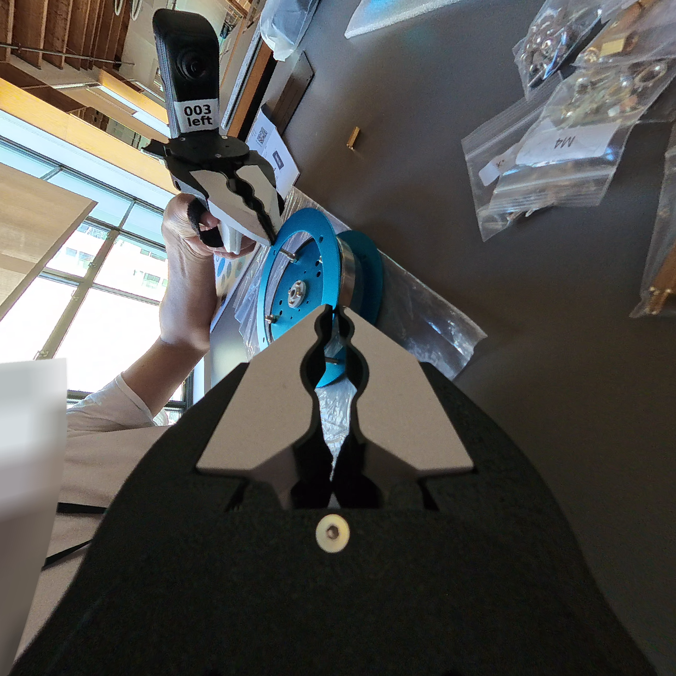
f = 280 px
Give the depth of the surface at (8, 150) relative to the camera. Answer in m. Tell me briefly. -> 3.29 m or so.
Give me the range from the camera to the surface at (28, 40). Answer in m. Tell me briefly. -> About 4.03 m from the camera.
How far apart are the surface at (145, 246) and the surface at (28, 40) in real space, point to point? Answer in m. Tell me briefly. -> Roughly 3.84 m.
depth from camera for the surface at (508, 151)
Answer in m. Answer in a sentence. -> Its depth is about 0.13 m.
Depth order question: does the surface at (347, 219) come after the surface at (27, 197) going away from the camera? -> No.
Which is at a greater distance from the camera, the surface at (616, 380) or the surface at (145, 246)? Answer in a sentence. -> The surface at (145, 246) is the farther one.
